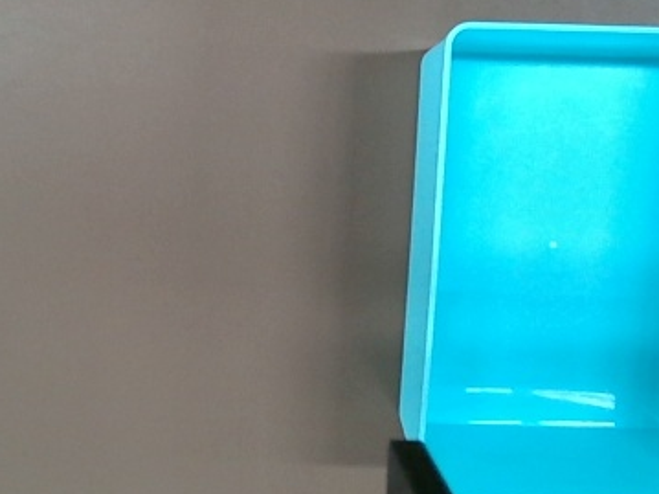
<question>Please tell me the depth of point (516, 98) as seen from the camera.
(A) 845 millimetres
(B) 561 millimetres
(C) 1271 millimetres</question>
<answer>B</answer>
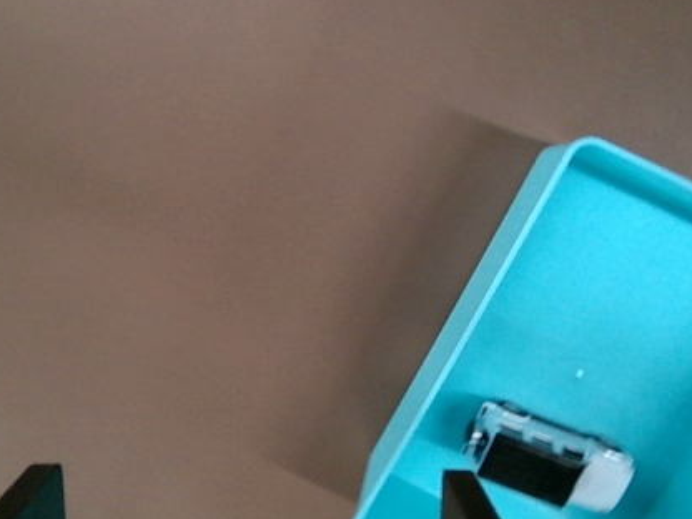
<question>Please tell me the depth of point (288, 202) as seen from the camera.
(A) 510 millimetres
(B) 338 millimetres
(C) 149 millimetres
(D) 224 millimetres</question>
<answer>A</answer>
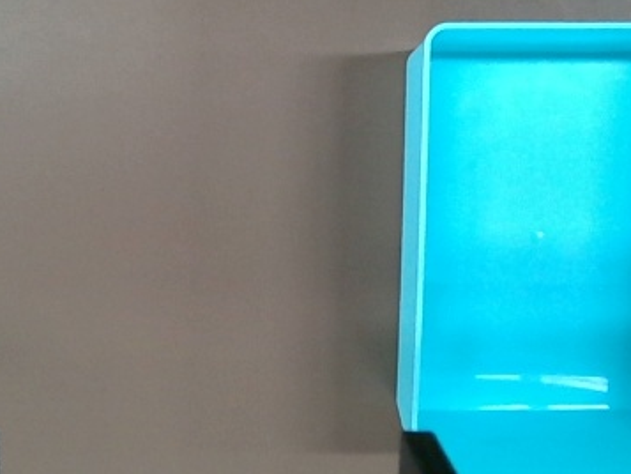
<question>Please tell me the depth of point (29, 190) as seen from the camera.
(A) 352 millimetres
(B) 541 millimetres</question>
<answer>B</answer>
